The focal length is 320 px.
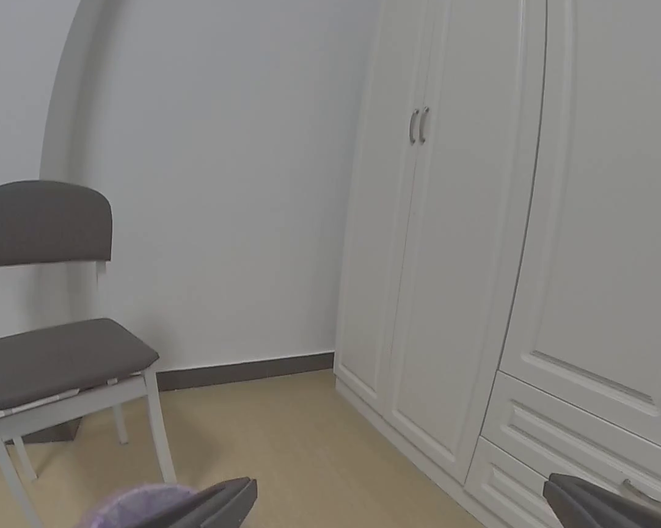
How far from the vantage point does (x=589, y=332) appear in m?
0.435

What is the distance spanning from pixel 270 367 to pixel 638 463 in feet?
4.634

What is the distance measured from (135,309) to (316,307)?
0.782 m

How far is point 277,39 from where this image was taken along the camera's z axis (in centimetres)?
125.3

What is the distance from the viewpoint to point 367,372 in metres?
1.108

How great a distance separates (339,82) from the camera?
54.79 inches

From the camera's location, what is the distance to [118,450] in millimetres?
827

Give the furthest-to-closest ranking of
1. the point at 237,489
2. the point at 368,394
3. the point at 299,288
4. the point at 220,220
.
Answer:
the point at 299,288
the point at 220,220
the point at 368,394
the point at 237,489

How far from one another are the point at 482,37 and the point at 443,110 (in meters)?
0.226

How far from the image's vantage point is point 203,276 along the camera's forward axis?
4.194ft

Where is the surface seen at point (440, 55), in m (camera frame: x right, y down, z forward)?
(0.291, -0.628, 0.831)

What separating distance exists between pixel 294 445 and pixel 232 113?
4.099ft

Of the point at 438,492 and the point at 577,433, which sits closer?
the point at 577,433

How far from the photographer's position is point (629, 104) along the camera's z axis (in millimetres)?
381

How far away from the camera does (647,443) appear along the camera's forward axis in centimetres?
29.9

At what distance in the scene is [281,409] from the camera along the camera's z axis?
1177 mm

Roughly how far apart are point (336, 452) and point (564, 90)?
1.158 meters

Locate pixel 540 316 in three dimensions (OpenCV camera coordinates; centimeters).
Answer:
(41.2, 9.3, 53.3)

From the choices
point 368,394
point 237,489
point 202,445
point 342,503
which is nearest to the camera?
point 237,489

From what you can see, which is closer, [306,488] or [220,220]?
[306,488]

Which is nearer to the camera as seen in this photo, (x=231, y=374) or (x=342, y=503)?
(x=342, y=503)

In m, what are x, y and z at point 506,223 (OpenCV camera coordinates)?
(0.375, -0.101, 0.626)

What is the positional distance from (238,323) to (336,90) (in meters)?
1.112
